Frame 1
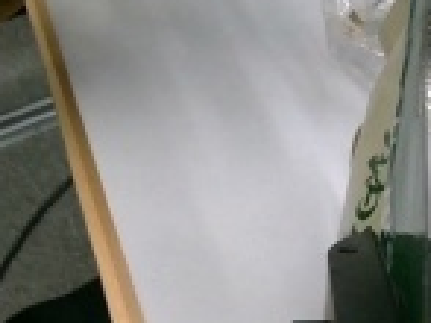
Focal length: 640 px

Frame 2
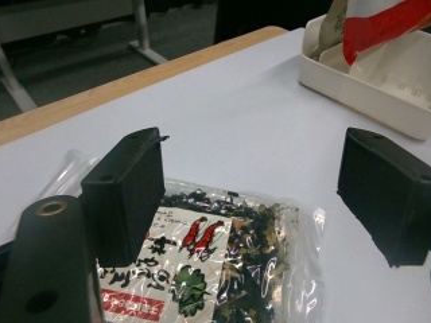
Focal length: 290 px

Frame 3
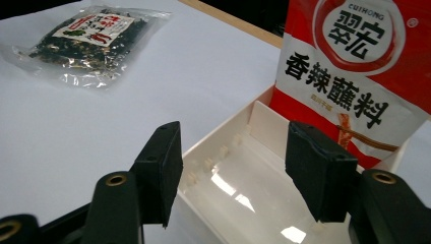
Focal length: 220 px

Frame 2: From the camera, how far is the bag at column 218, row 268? around 0.220 m
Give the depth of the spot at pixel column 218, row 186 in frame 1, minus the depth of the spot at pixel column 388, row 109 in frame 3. 0.117 m
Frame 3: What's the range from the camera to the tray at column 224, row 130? around 0.243 m
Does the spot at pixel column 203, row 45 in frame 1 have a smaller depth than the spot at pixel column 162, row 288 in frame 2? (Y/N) N
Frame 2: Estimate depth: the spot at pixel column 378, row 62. around 0.471 m
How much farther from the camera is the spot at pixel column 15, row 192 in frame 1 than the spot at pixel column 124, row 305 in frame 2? 1.081 m
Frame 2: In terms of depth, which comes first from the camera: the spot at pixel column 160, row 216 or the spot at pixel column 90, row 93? the spot at pixel column 160, row 216
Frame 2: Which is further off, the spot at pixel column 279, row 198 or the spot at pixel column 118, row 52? the spot at pixel column 118, row 52
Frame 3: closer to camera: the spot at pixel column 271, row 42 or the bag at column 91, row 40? the bag at column 91, row 40
